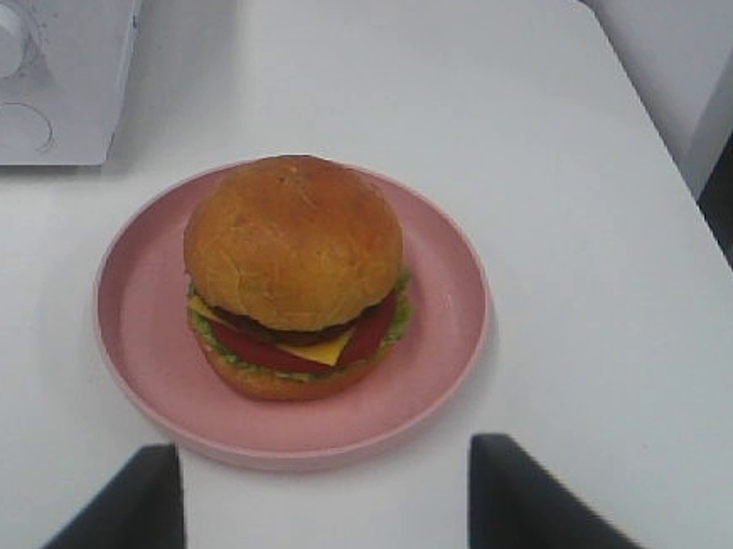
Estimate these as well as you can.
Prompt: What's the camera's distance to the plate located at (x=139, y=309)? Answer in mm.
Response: 440 mm

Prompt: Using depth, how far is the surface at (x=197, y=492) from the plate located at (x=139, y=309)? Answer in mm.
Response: 109 mm

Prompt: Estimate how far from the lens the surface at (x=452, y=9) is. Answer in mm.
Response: 698 mm

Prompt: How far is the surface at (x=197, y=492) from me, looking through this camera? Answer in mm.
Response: 384 mm

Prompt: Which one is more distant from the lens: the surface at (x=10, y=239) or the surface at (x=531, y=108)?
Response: The surface at (x=531, y=108)

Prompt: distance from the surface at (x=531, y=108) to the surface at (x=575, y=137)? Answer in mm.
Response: 40 mm

